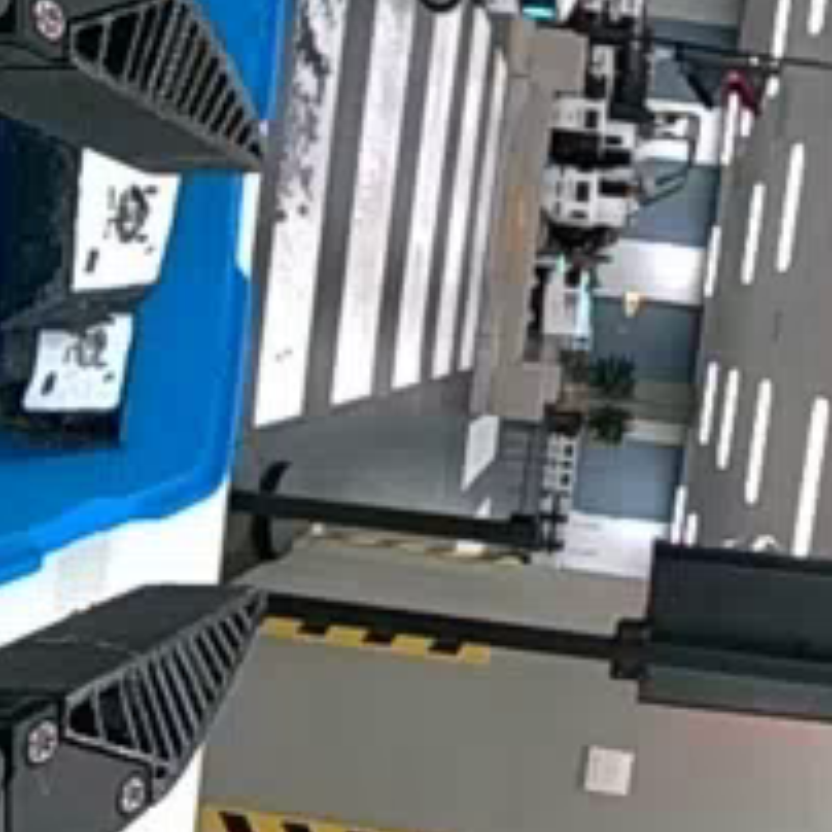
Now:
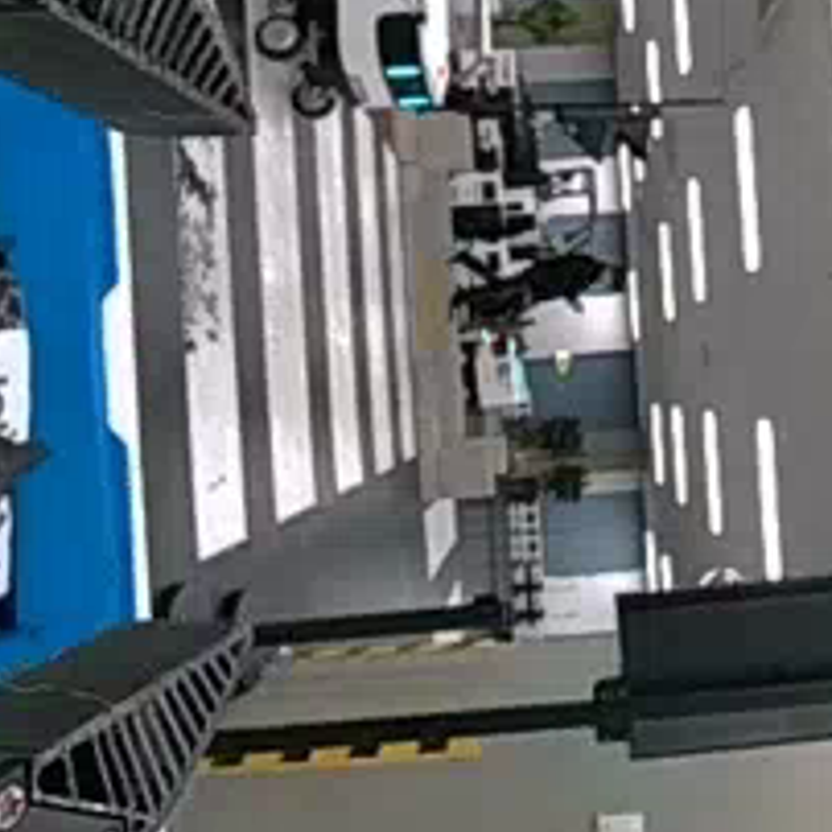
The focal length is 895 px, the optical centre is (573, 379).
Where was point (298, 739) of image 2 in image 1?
[321, 613]
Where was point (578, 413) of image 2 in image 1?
[635, 358]
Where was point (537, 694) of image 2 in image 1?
[554, 619]
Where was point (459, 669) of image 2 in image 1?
[480, 580]
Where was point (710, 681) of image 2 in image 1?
[733, 643]
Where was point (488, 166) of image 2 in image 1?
[595, 94]
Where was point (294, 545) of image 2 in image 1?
[342, 431]
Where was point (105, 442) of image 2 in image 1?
[232, 277]
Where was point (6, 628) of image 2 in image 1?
[110, 440]
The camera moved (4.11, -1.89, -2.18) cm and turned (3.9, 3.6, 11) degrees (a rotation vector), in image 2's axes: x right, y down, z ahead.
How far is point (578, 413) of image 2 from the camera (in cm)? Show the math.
Match in image 1: (635, 358)
Lens distortion: small
With the camera's turn undone = (635, 358) rotated by (-3.9, -3.6, -11) degrees = (580, 413)
Shift in x = 580 - 578 = 2 px, too small to triangulate
Depth by eye ≈ 1266.8 cm
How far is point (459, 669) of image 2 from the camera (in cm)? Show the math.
Match in image 1: (480, 580)
Lens distortion: small
With the camera's turn undone = (480, 580) rotated by (-3.9, -3.6, -11) degrees = (468, 666)
Shift in x = 468 - 459 = 9 px, too small to triangulate
Depth by eye ≈ 293.4 cm
